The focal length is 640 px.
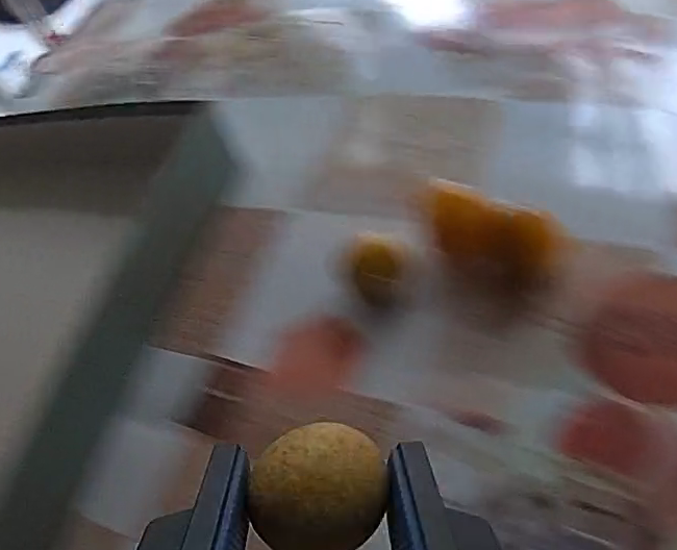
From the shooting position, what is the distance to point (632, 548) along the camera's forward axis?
0.14 metres

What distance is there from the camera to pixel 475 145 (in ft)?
0.74

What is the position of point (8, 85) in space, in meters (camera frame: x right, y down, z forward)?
(-0.745, -0.440, 1.280)

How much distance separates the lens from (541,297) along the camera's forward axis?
183 mm

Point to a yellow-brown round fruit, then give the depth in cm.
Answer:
[318,505], 10.1 cm

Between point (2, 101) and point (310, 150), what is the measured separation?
52.67 inches

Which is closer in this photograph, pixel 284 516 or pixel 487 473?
pixel 284 516

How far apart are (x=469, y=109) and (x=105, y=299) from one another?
0.489ft

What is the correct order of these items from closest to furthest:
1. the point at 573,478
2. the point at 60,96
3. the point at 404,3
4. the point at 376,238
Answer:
the point at 573,478 → the point at 376,238 → the point at 404,3 → the point at 60,96

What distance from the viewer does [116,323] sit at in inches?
7.78

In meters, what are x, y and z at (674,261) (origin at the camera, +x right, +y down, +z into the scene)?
(0.101, -0.005, 0.175)

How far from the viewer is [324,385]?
0.19m

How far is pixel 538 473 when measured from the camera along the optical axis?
15.4cm

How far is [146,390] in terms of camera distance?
0.21m

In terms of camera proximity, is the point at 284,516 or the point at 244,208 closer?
the point at 284,516

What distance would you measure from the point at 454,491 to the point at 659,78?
173 millimetres

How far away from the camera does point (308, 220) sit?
229 mm

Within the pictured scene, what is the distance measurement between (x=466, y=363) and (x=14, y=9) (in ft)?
4.14

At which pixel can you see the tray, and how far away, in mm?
(40,257), 265 mm
